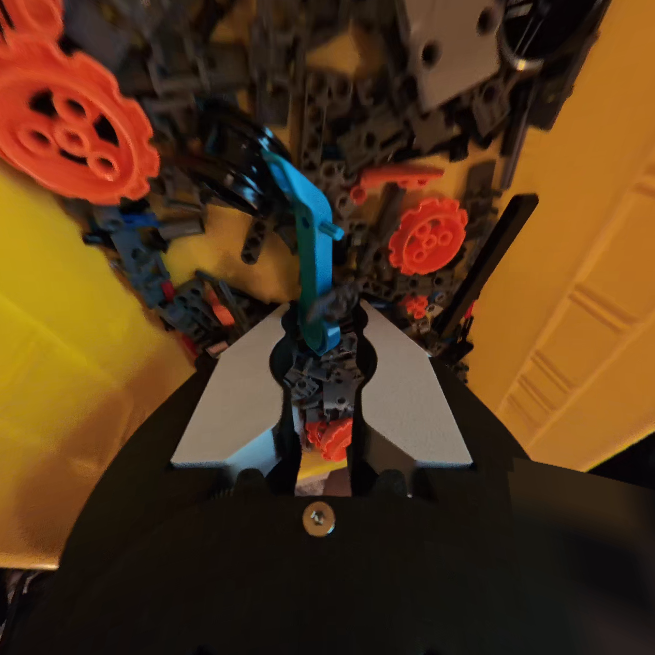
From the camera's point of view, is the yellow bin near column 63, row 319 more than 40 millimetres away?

yes

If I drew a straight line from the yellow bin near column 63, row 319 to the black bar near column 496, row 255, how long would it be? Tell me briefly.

Around 184 millimetres, point to point.

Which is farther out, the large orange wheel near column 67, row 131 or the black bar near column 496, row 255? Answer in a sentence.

The black bar is the farther one.

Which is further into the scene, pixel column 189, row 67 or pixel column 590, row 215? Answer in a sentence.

Pixel column 590, row 215 is further away.

